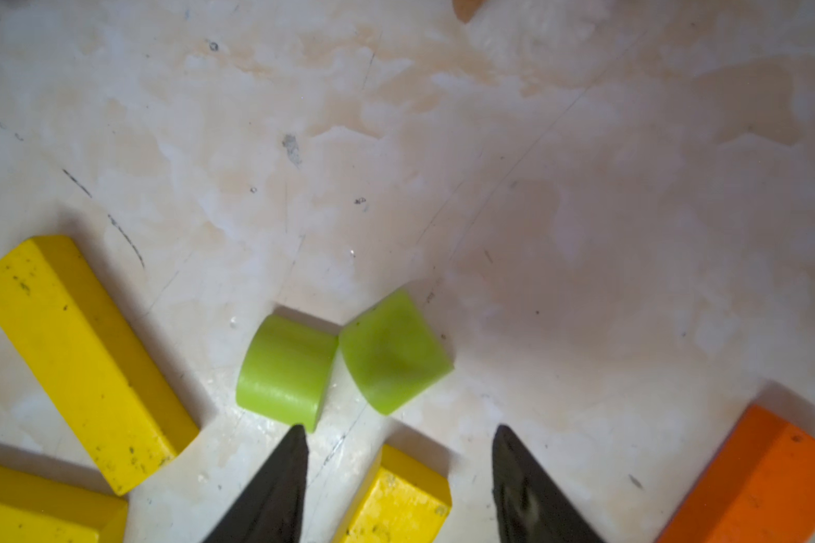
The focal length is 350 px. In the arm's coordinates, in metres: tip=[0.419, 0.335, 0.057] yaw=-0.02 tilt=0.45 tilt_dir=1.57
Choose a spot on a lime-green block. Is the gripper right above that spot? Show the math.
Lime-green block: pixel (396, 356)
Spot straight below the gripper: (392, 403)
Gap right in the image ≈ 0.001 m
Gap up in the image ≈ 0.016 m
Image right, in the arm's axes = (cos(yaw), sin(yaw)) = (cos(-0.02), sin(-0.02)) = (1.000, -0.020)
Image up, in the arm's axes = (-sin(yaw), cos(yaw)) = (0.020, 1.000)
Move = gap right × image right + gap up × image up = 0.001 × (1.000, -0.020) + 0.016 × (0.020, 1.000) = (0.001, 0.016) m
Goal = tip + move = (0.419, 0.335) + (0.001, 0.016) = (0.420, 0.351) m
Distance to move = √(0.001² + 0.016²) = 0.016 m
Lined up (within 0.02 m)? 0.016 < 0.02, so yes
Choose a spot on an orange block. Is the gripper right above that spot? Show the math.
Orange block: pixel (763, 495)
Spot straight below the gripper: (392, 403)
Gap right in the image ≈ 0.134 m
Gap up in the image ≈ -0.031 m
Image right, in the arm's axes = (cos(yaw), sin(yaw)) = (cos(-0.02), sin(-0.02)) = (1.000, -0.020)
Image up, in the arm's axes = (-sin(yaw), cos(yaw)) = (0.020, 1.000)
Move = gap right × image right + gap up × image up = 0.134 × (1.000, -0.020) + (-0.031) × (0.020, 1.000) = (0.133, -0.034) m
Goal = tip + move = (0.419, 0.335) + (0.133, -0.034) = (0.552, 0.301) m
Distance to move = √(0.133² + (-0.034)²) = 0.137 m
Lined up (within 0.02 m)? 0.137 ≥ 0.02, so no
